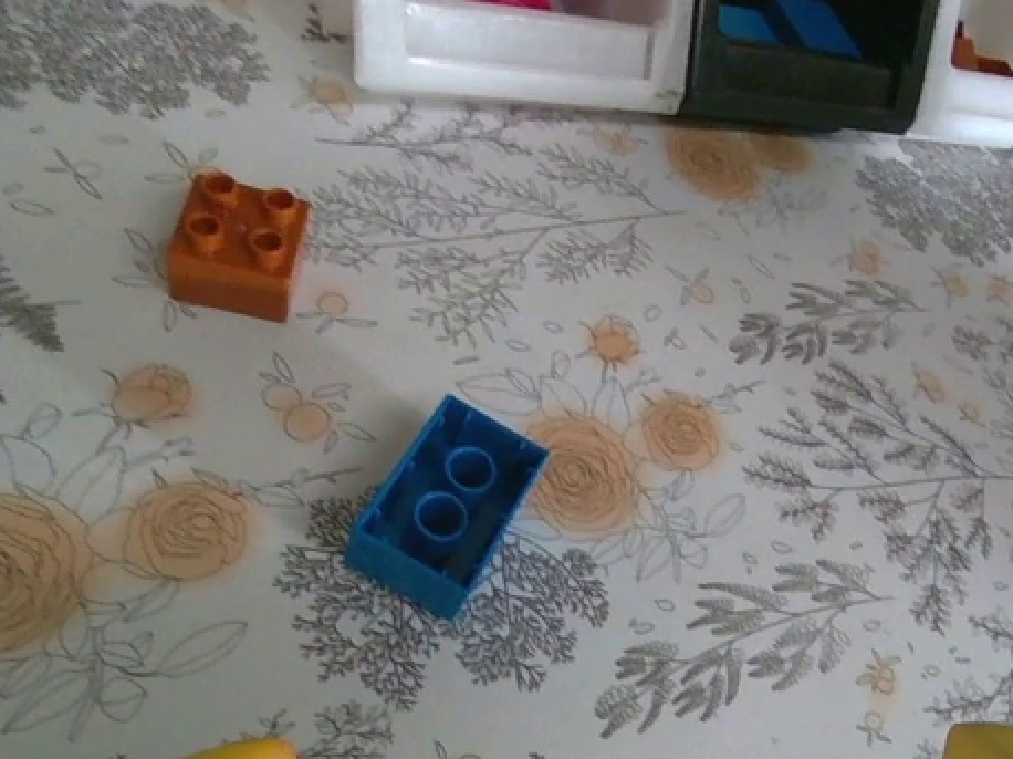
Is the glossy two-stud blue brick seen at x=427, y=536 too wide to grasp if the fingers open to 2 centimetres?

Yes

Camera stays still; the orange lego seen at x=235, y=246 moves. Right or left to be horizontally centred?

right

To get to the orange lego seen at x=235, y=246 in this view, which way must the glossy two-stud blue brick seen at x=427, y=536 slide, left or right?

left

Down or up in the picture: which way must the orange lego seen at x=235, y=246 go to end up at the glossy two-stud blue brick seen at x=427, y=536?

down

